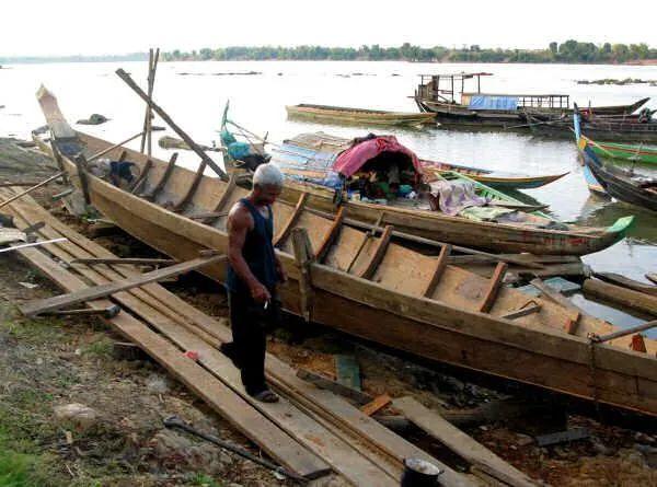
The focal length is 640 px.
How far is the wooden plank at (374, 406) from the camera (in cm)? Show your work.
Edge pixels: (364, 413), (389, 395)
True span ≈ 22.7 cm
Span in the image = √((389 - 364)² + (413 - 395)²) = 31 px
Depth = focal length · true span / span in the image = 640 · 22.7 / 31 = 468.6 cm
